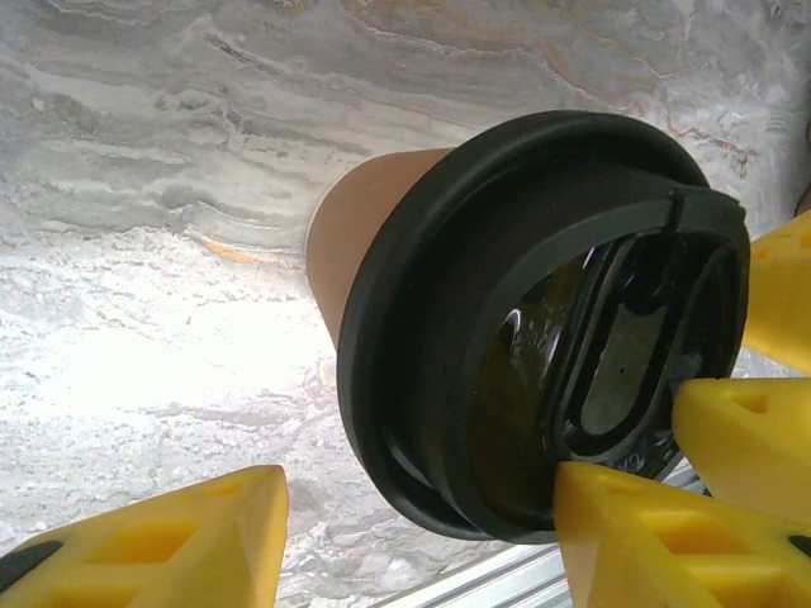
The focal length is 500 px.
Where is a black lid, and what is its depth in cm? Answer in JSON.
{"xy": [555, 278], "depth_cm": 7.8}
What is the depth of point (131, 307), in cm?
14.7
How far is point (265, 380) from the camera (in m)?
0.174
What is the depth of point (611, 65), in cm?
19.0
